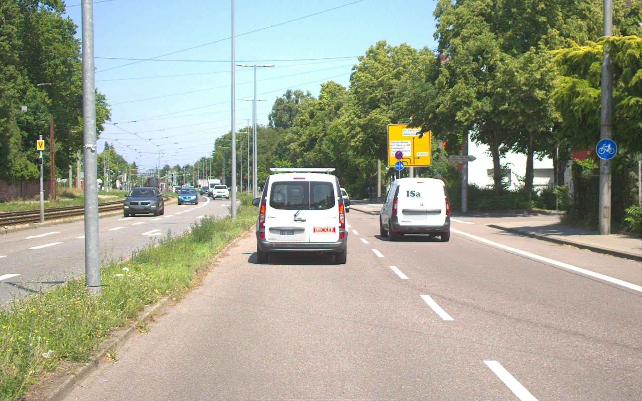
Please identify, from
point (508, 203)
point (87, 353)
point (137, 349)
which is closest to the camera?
point (87, 353)

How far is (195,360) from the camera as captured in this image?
10096 millimetres

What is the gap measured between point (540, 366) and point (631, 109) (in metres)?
25.0

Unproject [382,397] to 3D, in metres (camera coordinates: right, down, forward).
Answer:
(0.46, 1.46, 8.40)

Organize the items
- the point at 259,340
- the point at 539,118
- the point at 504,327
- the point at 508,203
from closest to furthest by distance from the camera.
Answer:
the point at 259,340, the point at 504,327, the point at 539,118, the point at 508,203

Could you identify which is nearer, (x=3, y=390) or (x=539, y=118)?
(x=3, y=390)

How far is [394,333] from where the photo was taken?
11937 mm

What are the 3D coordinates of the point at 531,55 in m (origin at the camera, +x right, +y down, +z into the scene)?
(10.85, -7.14, 58.50)

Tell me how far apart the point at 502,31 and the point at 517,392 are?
54.3m

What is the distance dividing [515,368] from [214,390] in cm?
274

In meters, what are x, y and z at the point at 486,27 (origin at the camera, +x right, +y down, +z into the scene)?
(8.84, -8.85, 60.34)

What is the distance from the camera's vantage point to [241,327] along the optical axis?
12494 mm

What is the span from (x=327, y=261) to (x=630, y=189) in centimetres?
1452

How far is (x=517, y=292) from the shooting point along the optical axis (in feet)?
55.2

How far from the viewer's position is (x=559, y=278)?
64.1 feet

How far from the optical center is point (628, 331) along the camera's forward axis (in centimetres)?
1233

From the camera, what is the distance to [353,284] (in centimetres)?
1799

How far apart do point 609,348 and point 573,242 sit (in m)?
21.7

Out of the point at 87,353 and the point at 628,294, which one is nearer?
the point at 87,353

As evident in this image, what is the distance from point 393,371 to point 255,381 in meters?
1.25

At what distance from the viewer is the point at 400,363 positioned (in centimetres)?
1002

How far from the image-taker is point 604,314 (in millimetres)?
13995
